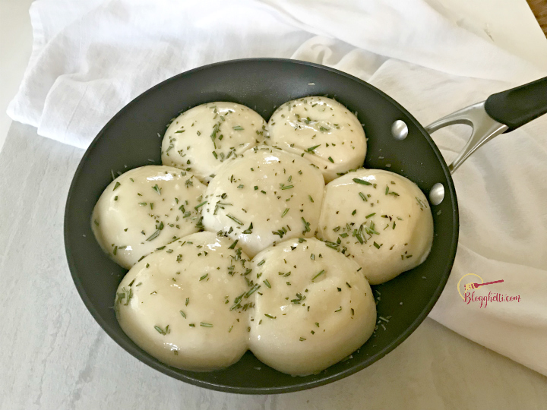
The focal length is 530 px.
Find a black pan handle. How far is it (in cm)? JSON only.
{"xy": [518, 104], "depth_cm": 37.6}
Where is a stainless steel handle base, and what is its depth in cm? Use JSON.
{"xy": [478, 126], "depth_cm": 38.3}
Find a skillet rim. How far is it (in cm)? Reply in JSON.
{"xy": [294, 386], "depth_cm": 31.3}
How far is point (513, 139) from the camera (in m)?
0.45
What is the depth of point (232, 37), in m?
0.53
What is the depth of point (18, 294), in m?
0.42
